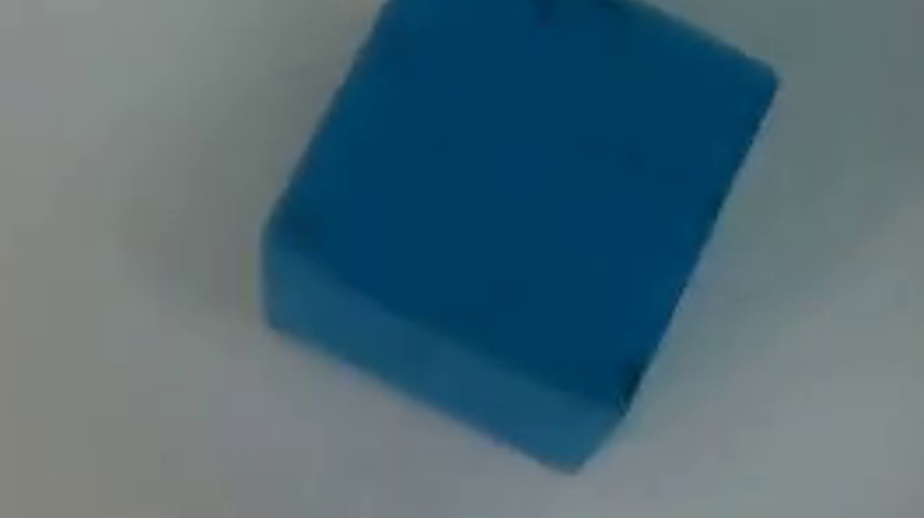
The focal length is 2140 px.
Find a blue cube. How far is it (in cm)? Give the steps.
Position in the image: (509, 190)
Edge pixels: (334, 101), (687, 279)
Size in the image = sqrt((687 - 334)^2 + (279 - 101)^2) = 395 px
Actual size: about 4.9 cm
Distance from the camera = focal length * actual size / size in the image = 2140 * 4.9 / 395 = 26.5 cm
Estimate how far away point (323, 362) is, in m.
0.30
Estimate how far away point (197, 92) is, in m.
0.31
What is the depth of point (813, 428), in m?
0.31
